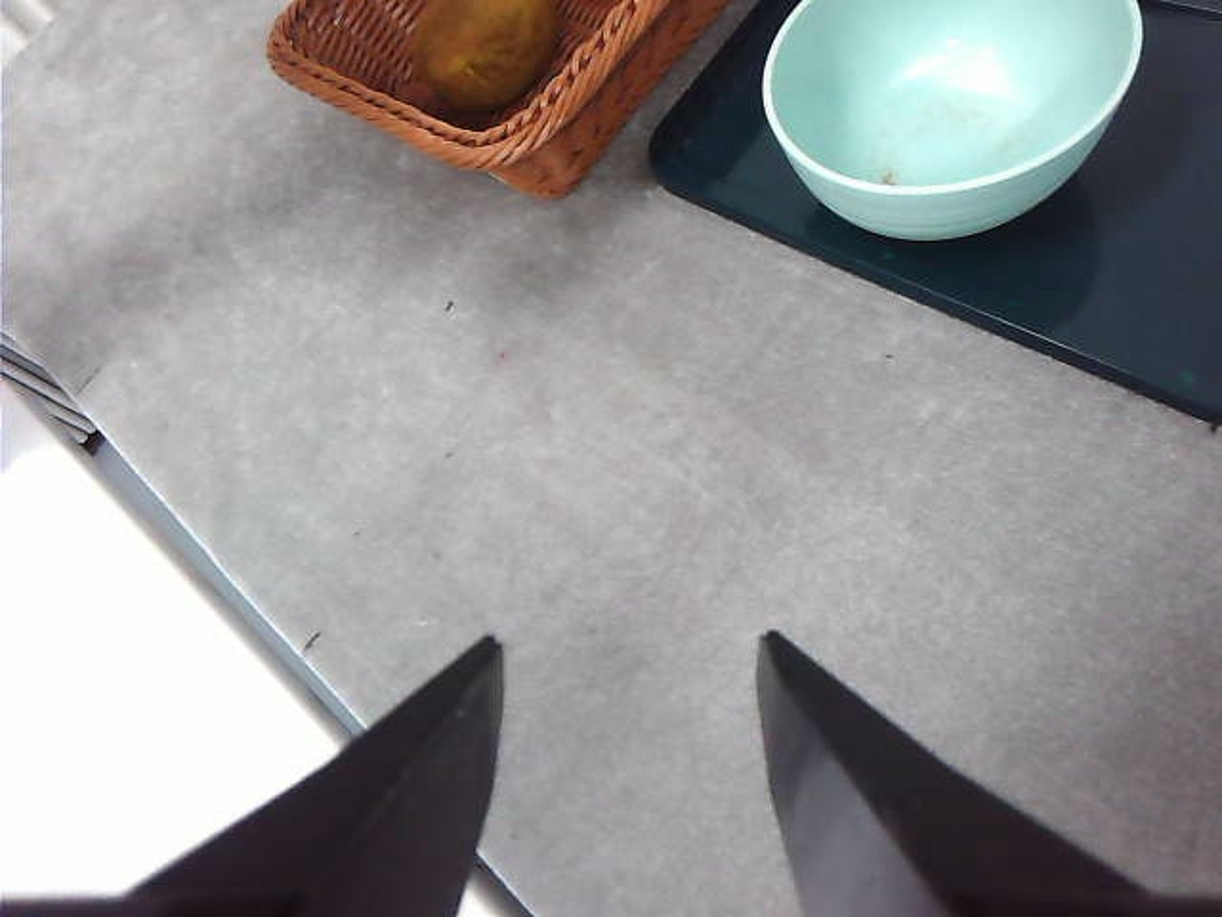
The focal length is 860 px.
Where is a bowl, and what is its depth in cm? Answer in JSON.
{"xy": [930, 119], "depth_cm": 34.8}
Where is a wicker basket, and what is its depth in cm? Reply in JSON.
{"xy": [340, 48], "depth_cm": 44.5}
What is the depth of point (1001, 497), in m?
0.285
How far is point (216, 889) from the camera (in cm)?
6.7
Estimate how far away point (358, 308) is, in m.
0.416
